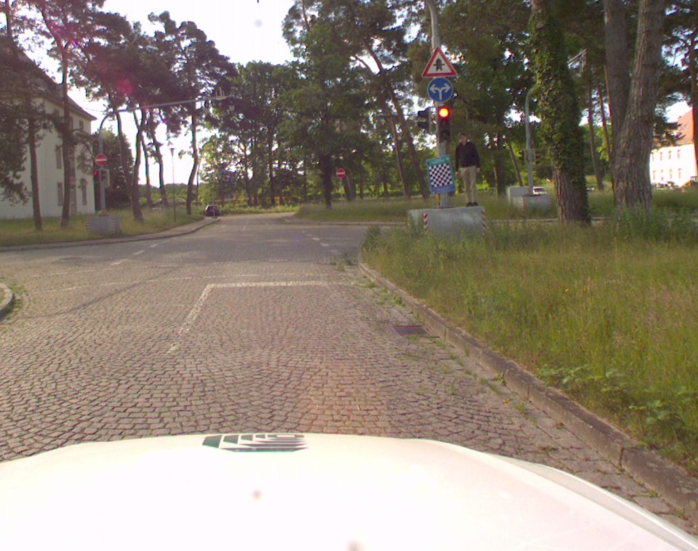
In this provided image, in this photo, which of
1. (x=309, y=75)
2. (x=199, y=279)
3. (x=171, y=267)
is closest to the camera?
(x=199, y=279)

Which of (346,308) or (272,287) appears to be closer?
(346,308)

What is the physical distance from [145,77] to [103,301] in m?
26.7

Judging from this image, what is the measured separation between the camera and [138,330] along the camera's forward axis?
732cm

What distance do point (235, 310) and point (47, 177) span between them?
50.8m

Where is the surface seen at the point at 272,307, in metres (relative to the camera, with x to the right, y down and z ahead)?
(-1.16, 0.44, 8.88)

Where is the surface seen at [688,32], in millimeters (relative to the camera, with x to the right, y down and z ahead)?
(9083, -6695, 18315)

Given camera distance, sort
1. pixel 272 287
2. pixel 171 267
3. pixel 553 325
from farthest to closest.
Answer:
pixel 171 267, pixel 272 287, pixel 553 325

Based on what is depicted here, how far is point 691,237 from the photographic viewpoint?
39.3ft

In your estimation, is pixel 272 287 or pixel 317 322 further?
pixel 272 287

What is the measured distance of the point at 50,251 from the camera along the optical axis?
883 inches

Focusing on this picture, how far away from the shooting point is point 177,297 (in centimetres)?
997

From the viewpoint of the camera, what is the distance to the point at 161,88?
117ft

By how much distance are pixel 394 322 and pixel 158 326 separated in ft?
9.77

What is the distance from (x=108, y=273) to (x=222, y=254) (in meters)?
4.23

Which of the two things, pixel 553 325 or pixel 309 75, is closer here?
pixel 553 325

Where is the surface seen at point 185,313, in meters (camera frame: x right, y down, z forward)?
(-2.33, 0.52, 8.46)

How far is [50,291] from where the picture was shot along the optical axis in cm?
1225

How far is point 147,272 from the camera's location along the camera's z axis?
1413cm

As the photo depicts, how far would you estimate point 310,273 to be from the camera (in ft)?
42.9

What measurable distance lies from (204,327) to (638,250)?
7.55 metres

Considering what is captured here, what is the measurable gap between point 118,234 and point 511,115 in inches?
1188

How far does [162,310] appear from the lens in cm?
878
